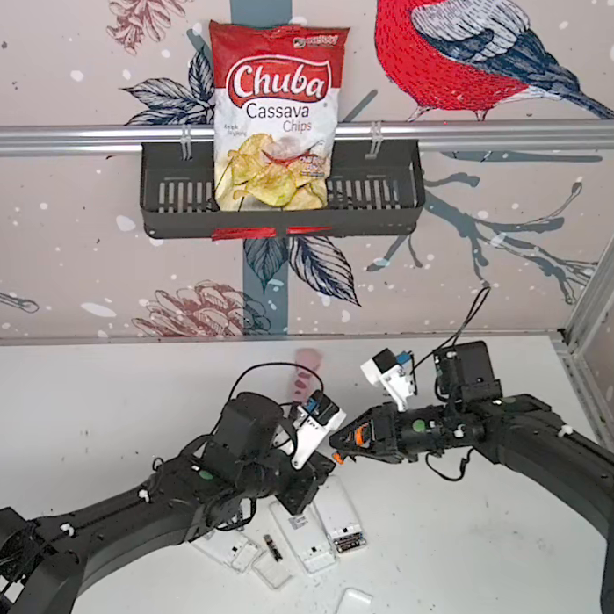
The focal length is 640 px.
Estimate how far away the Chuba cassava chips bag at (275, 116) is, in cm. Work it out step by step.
Edges: (213, 114), (337, 119)
Actual span ≈ 16.9 cm
Span in the image = √((337 − 213)² + (119 − 114)²) = 124 px
Distance from the camera = focal length × actual span ÷ span in the image = 640 × 16.9 ÷ 124 = 87.2 cm
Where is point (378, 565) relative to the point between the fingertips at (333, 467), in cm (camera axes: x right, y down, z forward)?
7.6, 15.1, 7.1
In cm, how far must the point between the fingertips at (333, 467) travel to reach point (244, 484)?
18.5
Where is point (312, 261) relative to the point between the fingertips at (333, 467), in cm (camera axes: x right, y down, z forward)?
0.6, -34.2, 30.3
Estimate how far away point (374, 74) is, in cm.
90.7
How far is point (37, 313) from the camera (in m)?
1.236
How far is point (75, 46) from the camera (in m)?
0.879
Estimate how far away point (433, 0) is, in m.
0.846
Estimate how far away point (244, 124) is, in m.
0.861
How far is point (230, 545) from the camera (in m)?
0.947
